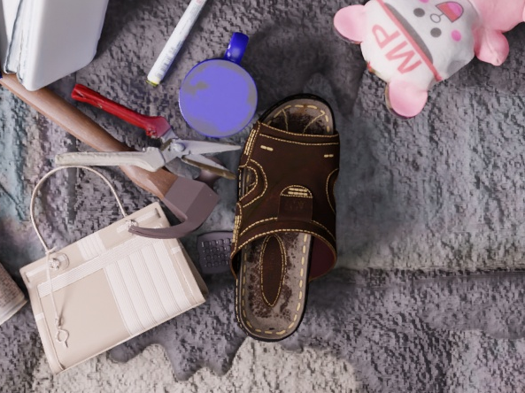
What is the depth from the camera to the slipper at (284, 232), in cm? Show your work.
Opposite edges: (289, 97), (281, 340)
Real span across the view ≈ 25.8 cm
Span in the image = √((289 - 281)² + (340 - 97)²) = 243 px
Focal length ≈ 810 px
Depth = focal length · real span / span in the image = 810 · 25.8 / 243 = 86.0 cm
